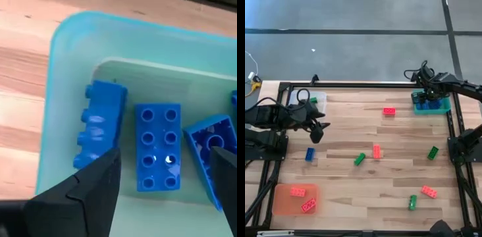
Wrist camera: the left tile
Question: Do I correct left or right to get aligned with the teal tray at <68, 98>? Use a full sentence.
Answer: Aligning the TCP with the teal tray at <68, 98> requires a shift to the left.

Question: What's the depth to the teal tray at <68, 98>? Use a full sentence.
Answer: Along the camera's viewing axis, the teal tray at <68, 98> is 170 millimeters out.

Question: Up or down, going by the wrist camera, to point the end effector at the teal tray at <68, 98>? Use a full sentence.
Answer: Going by the hand-eye camera, the hand must shift toward the teal tray at <68, 98> up.

